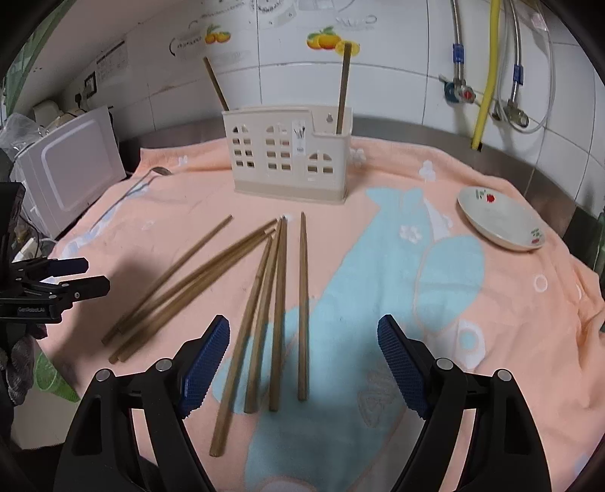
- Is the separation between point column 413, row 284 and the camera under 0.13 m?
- Nope.
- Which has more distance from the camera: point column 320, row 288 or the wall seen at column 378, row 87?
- The wall seen at column 378, row 87.
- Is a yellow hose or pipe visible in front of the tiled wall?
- Yes, a yellow hose or pipe is visible in front of the tiled wall.
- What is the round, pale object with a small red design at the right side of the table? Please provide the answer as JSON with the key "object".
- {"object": "plate"}
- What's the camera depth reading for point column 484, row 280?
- 0.217 m.
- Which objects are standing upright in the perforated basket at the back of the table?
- Two chopsticks are standing in the basket.
